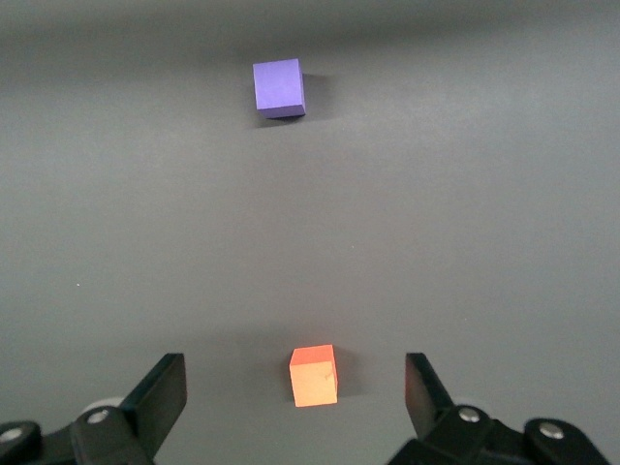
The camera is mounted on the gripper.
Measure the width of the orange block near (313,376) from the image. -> Approximately 0.06 metres
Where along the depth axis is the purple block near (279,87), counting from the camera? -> Approximately 0.49 metres
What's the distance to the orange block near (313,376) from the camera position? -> Approximately 0.52 metres
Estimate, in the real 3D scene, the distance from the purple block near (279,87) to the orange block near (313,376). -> Approximately 0.39 metres
